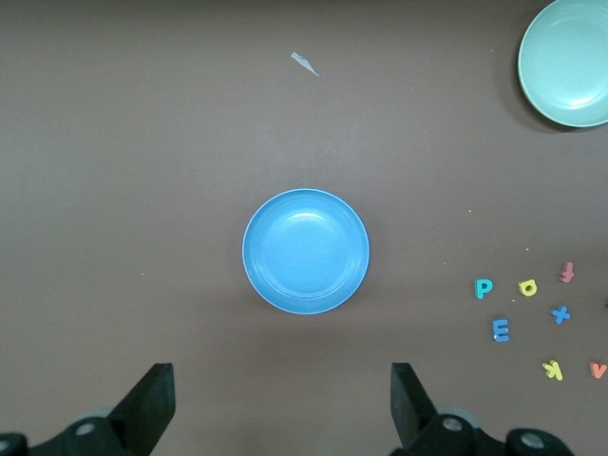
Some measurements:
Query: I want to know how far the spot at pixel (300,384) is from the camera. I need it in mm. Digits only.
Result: 612
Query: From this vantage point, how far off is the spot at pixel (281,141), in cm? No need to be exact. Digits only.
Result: 59
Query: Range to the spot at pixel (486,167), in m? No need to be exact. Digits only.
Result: 0.58
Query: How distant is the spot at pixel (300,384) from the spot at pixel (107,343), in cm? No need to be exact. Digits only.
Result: 33
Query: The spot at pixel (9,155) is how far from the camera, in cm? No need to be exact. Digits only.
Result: 59
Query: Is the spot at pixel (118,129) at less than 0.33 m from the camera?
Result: No.
